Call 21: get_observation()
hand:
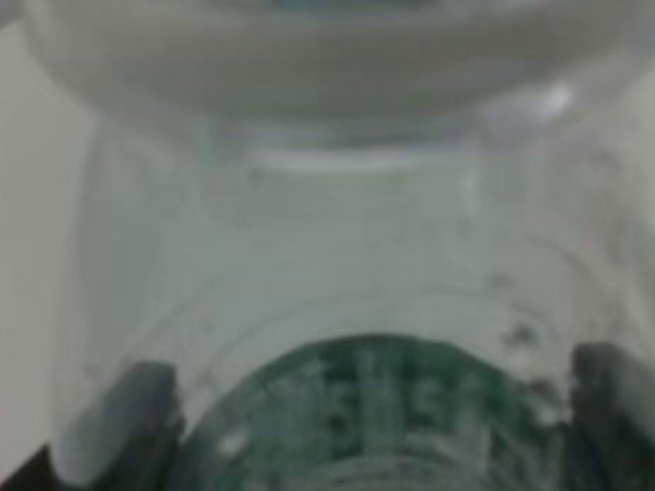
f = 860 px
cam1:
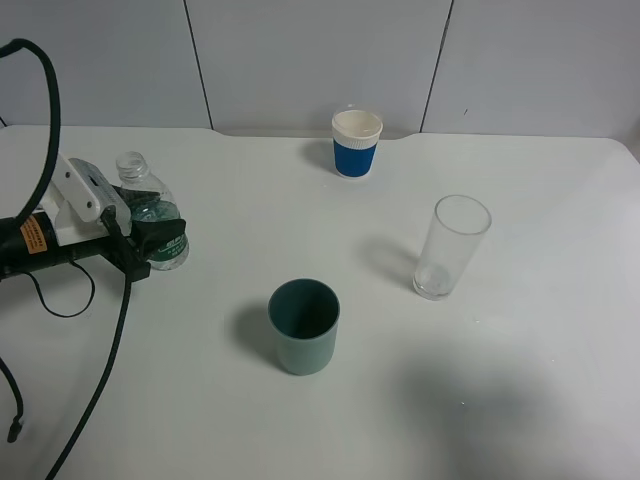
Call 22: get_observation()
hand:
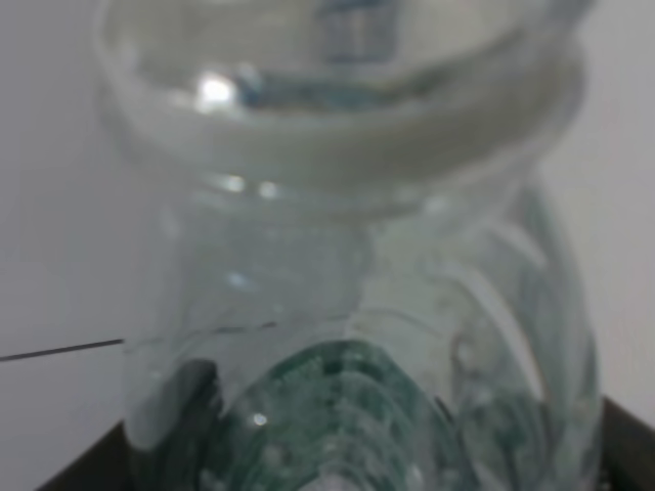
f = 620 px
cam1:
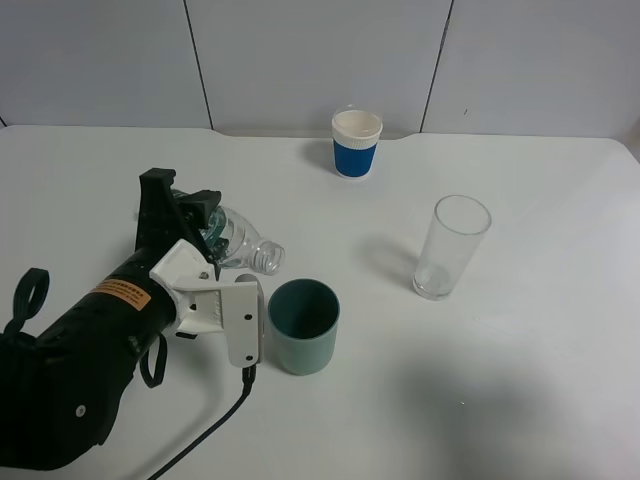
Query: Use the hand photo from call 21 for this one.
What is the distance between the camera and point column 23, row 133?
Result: About 261 millimeters from the camera.
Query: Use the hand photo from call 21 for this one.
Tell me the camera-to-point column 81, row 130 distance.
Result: Close to 263 millimeters.
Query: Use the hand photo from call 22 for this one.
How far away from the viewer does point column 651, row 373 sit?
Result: Maybe 180 millimeters.
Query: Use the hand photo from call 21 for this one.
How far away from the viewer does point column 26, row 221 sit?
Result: That's 229 millimeters.
